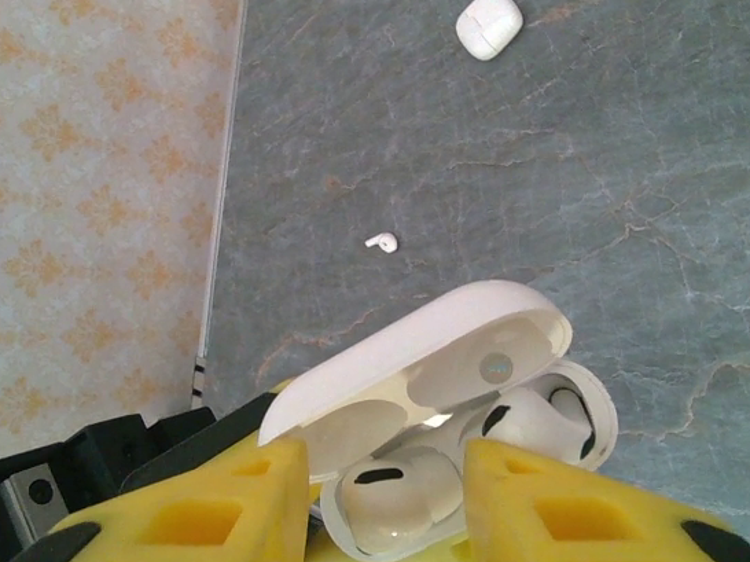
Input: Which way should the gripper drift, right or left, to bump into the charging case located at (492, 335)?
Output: right
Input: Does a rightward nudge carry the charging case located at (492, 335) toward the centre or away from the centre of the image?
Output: away from the centre
